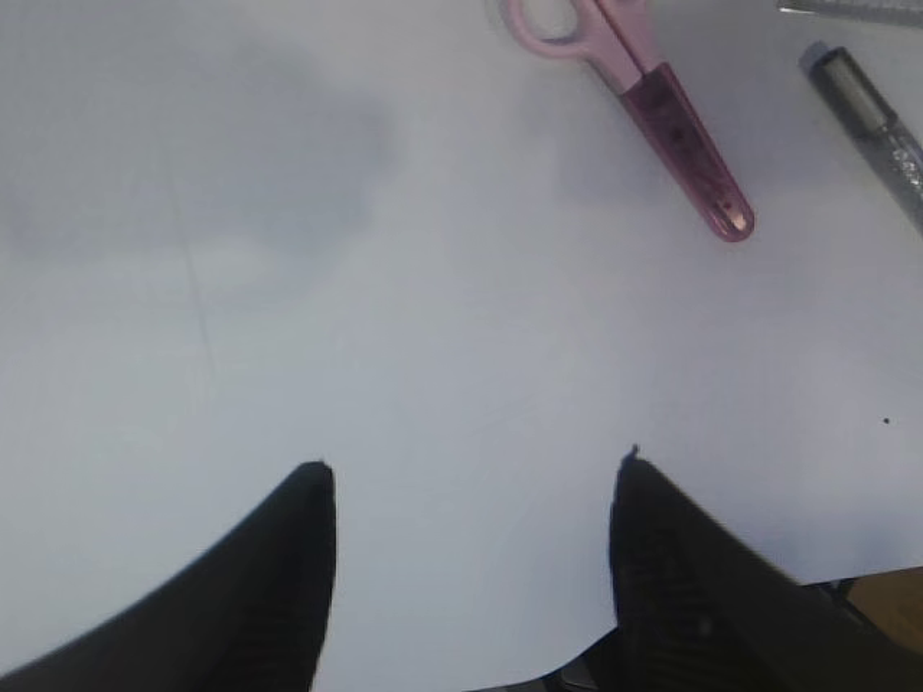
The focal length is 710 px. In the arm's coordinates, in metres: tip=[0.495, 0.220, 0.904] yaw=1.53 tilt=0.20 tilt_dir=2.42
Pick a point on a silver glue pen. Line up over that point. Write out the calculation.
Silver glue pen: at (886, 143)
Where the gripper would land: (421, 331)
Error right in the picture ≈ 0.160 m
Error up in the picture ≈ 0.066 m
Picture right, in the arm's axes = (cos(yaw), sin(yaw)) = (cos(1.53), sin(1.53)) = (0.041, 0.999)
Picture up, in the arm's axes = (-sin(yaw), cos(yaw)) = (-0.999, 0.041)
Move = error right × picture right + error up × picture up = 0.160 × (0.041, 0.999) + 0.066 × (-0.999, 0.041) = (-0.059, 0.163) m
Target = tip + move = (0.495, 0.220) + (-0.059, 0.163) = (0.436, 0.383) m
Distance to move = √((-0.059)² + 0.163²) = 0.173 m
Lined up before the move (within 0.02 m)? 0.173 ≥ 0.02, so no
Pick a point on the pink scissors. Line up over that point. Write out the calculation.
Pink scissors: at (613, 39)
Where the gripper would land: (421, 331)
Error right in the picture ≈ 0.063 m
Error up in the picture ≈ 0.098 m
Picture right, in the arm's axes = (cos(yaw), sin(yaw)) = (cos(1.53), sin(1.53)) = (0.041, 0.999)
Picture up, in the arm's axes = (-sin(yaw), cos(yaw)) = (-0.999, 0.041)
Move = error right × picture right + error up × picture up = 0.063 × (0.041, 0.999) + 0.098 × (-0.999, 0.041) = (-0.095, 0.067) m
Target = tip + move = (0.495, 0.220) + (-0.095, 0.067) = (0.400, 0.287) m
Distance to move = √((-0.095)² + 0.067²) = 0.116 m
Lined up before the move (within 0.02 m)? 0.116 ≥ 0.02, so no
